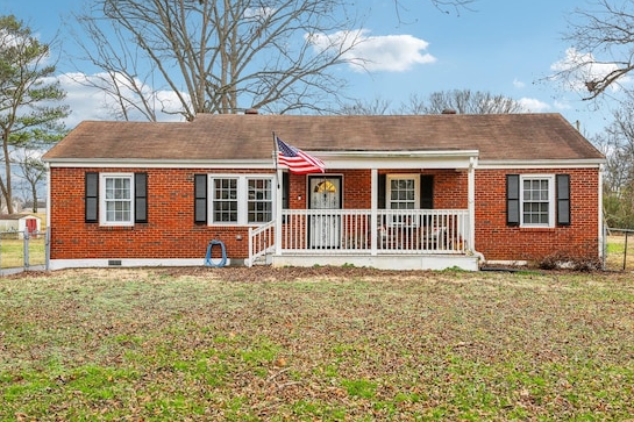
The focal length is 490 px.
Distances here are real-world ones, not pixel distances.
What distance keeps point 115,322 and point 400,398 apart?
13.5 ft

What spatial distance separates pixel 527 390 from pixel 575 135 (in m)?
12.1

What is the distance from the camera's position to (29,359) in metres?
4.89

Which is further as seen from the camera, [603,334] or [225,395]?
[603,334]

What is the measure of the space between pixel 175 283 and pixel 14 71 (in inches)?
1047

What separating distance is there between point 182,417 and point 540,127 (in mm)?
14378

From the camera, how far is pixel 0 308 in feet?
23.8

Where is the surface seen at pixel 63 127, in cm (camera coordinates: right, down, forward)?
(-1727, -570, 3373)

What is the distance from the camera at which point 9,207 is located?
1368 inches

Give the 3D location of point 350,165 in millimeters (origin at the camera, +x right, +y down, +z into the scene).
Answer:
(819, -1096, 11815)

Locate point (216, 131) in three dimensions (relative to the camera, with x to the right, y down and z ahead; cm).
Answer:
(-312, -246, 1534)

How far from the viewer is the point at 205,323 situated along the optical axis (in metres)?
6.33

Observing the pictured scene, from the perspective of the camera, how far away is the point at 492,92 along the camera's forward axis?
1520 inches

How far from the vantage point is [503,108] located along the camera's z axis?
124 ft

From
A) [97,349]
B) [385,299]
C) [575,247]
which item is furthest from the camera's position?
[575,247]

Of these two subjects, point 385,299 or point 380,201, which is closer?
point 385,299

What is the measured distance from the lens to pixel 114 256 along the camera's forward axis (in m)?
13.4

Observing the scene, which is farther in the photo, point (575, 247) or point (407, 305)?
point (575, 247)

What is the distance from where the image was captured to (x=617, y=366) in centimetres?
471

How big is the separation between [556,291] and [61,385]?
27.0 ft

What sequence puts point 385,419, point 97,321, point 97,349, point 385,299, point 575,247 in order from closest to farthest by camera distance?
point 385,419 → point 97,349 → point 97,321 → point 385,299 → point 575,247

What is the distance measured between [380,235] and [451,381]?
811cm

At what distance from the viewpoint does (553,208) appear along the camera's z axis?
13154 millimetres
